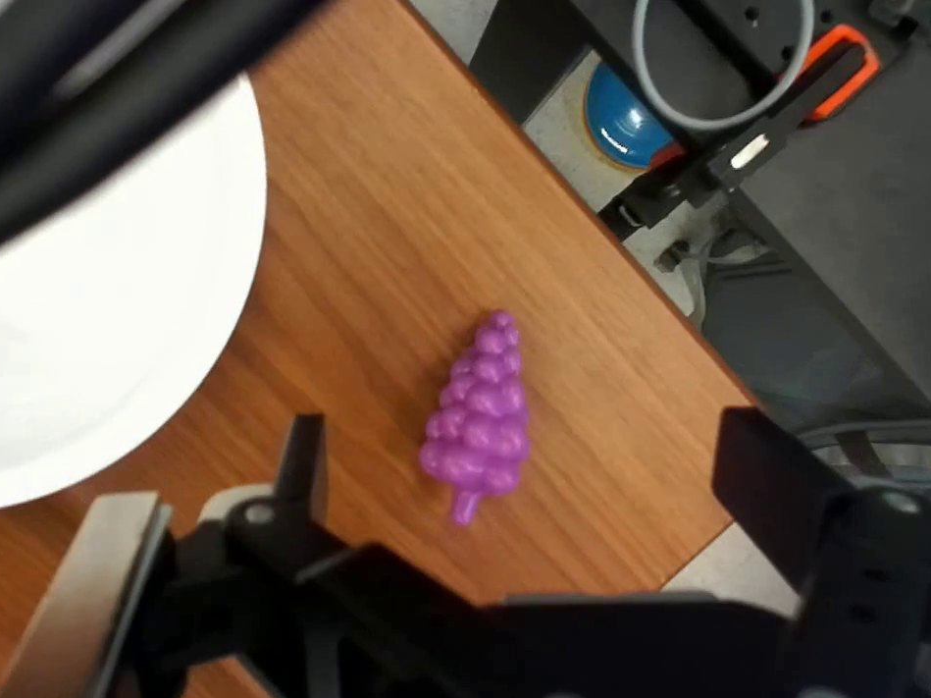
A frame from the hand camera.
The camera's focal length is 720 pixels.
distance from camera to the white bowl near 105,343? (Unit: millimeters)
282
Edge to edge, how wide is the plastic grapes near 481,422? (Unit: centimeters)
3.8
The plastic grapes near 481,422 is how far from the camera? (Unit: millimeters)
277
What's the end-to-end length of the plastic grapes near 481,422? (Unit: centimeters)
7.7
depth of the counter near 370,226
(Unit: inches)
11.8
